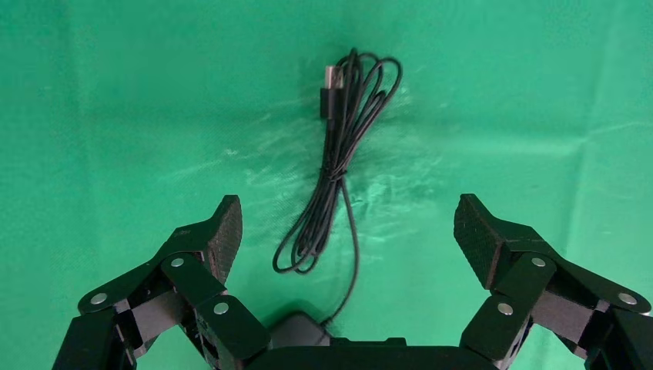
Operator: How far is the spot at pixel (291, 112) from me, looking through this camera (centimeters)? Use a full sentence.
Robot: Relative to the camera, the spot at pixel (291, 112) sits at a depth of 23.0 centimeters.
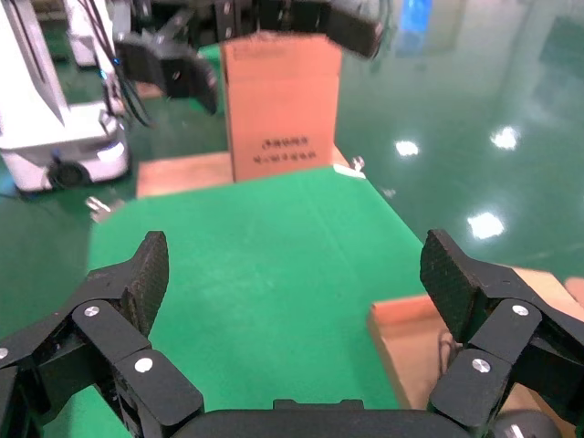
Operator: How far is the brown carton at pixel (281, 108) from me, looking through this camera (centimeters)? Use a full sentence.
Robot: Relative to the camera, the brown carton at pixel (281, 108) sits at a depth of 142.6 centimeters.
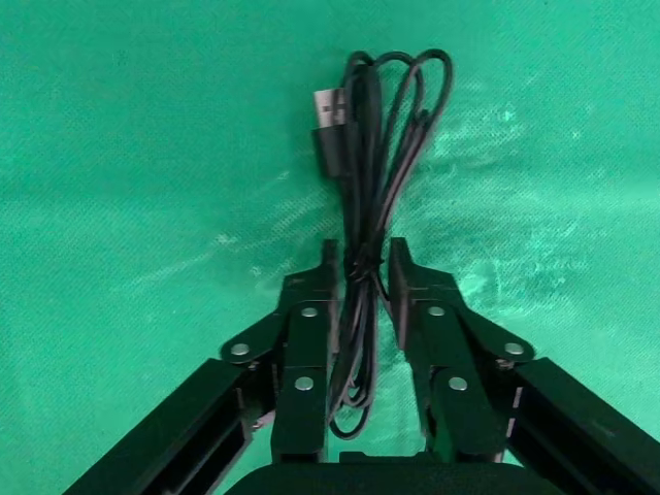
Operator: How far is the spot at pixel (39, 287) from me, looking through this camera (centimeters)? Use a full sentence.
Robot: Relative to the camera, the spot at pixel (39, 287) sits at a depth of 17.1 centimeters.
